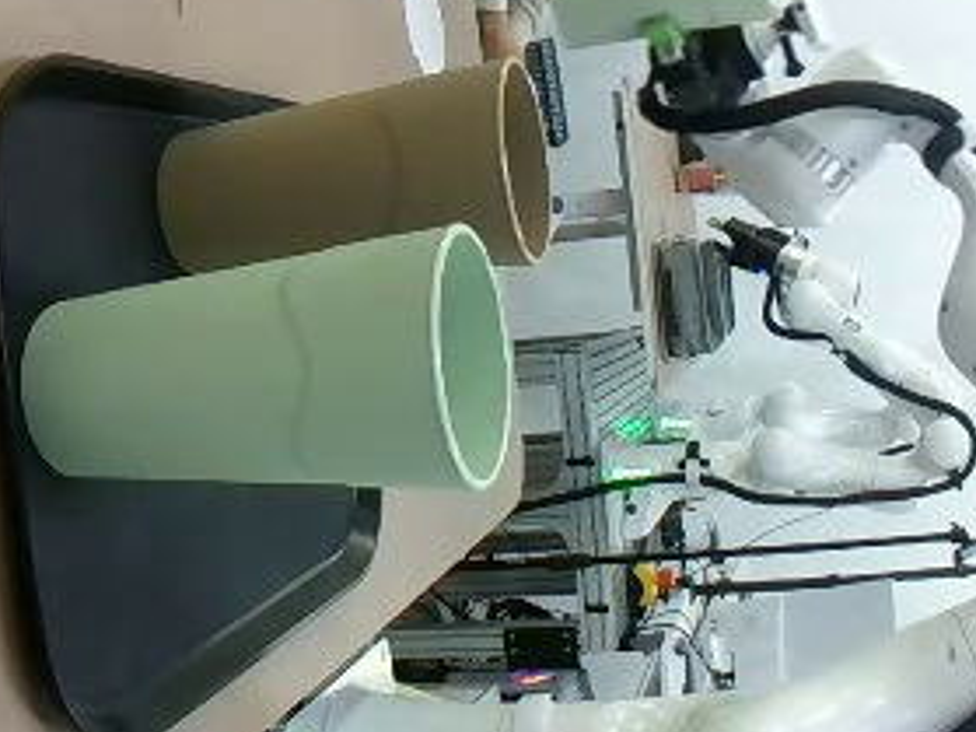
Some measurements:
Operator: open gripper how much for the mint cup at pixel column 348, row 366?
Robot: 7.1 cm
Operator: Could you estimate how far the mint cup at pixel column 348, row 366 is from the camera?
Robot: 38.5 cm
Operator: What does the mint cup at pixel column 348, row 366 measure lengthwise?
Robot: 17.4 cm
